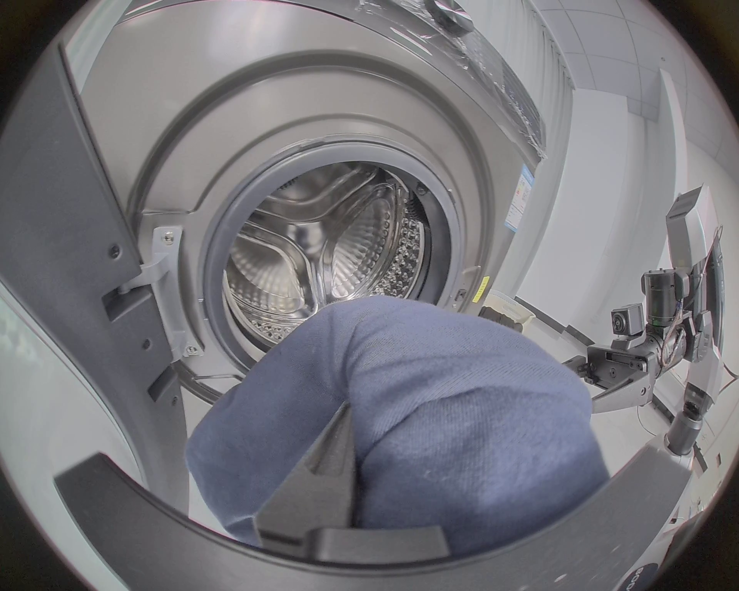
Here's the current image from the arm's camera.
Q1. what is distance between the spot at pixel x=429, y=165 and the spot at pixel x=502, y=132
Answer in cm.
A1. 13.8 centimetres

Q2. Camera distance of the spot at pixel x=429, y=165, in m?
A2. 0.176 metres

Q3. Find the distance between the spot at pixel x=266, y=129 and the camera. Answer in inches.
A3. 4.3 inches

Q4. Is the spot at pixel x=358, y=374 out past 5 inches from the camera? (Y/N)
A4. N

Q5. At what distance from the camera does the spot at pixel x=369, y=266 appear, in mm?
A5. 568 millimetres

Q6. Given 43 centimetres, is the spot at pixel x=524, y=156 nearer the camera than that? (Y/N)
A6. Y

